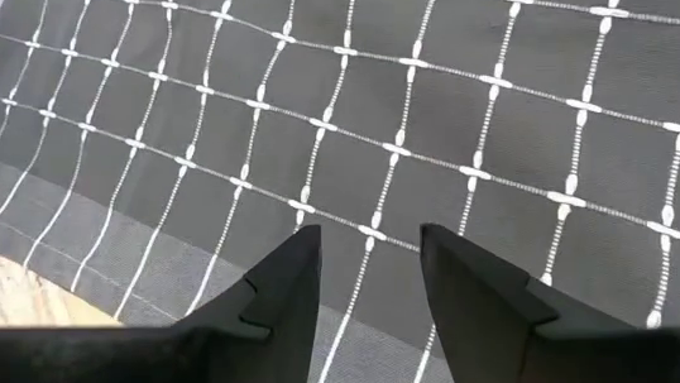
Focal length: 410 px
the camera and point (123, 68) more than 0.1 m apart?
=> yes
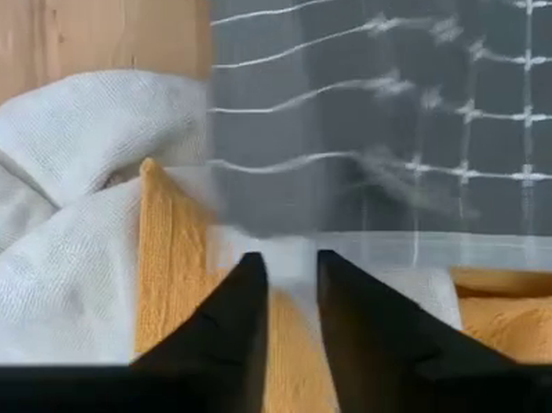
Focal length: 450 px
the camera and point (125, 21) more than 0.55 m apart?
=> no
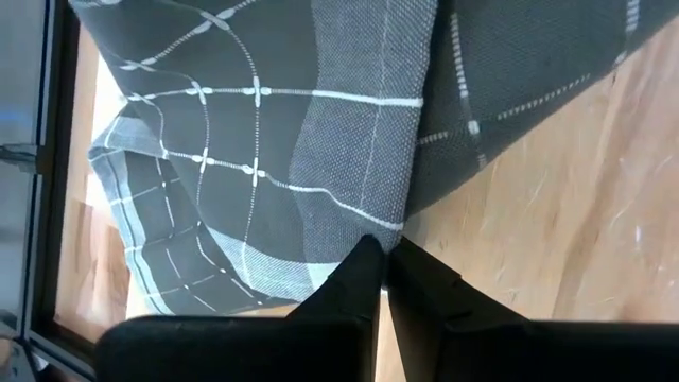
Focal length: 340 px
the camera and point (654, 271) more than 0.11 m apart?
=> yes
